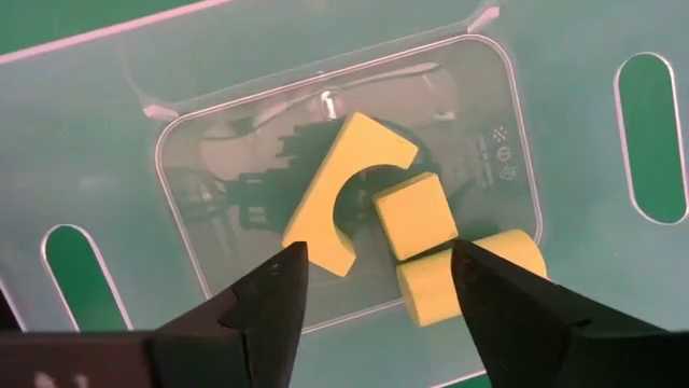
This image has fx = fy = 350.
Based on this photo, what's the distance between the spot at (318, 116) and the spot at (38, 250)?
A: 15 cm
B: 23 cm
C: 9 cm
A

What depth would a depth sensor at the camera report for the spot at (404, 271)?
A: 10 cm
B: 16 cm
B

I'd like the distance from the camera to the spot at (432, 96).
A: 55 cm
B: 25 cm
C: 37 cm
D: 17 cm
D

